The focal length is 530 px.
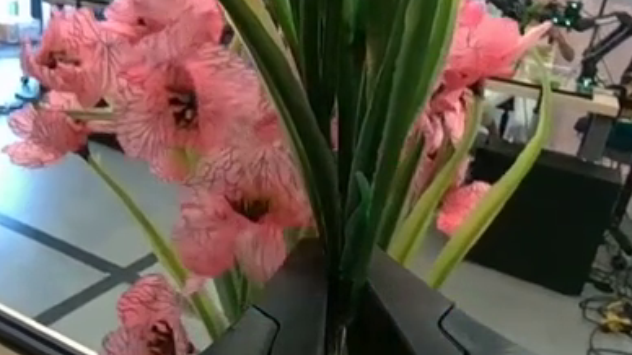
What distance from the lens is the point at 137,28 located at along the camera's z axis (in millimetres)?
134

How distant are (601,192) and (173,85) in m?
2.510

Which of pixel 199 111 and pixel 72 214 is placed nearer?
pixel 199 111

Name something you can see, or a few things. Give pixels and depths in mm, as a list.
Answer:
- pink flowers (336, 214): 94 mm

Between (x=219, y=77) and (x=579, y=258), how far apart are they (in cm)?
261.4

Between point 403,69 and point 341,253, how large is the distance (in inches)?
1.33

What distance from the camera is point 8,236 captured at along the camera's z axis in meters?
2.250

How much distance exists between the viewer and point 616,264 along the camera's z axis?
8.935ft

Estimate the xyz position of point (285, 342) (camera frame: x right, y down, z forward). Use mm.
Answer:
(-4, 20, 64)

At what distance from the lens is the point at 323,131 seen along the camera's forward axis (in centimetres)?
9.5

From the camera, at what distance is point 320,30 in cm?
9.2

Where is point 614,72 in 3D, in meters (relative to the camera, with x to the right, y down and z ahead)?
(1.632, -0.575, 2.944)

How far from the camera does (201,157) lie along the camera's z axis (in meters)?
0.131

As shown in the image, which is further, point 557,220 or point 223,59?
point 557,220

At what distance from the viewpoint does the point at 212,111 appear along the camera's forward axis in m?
0.127

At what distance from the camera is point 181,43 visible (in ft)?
0.416

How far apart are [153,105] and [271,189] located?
3.8 cm

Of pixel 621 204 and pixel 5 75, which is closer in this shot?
pixel 621 204
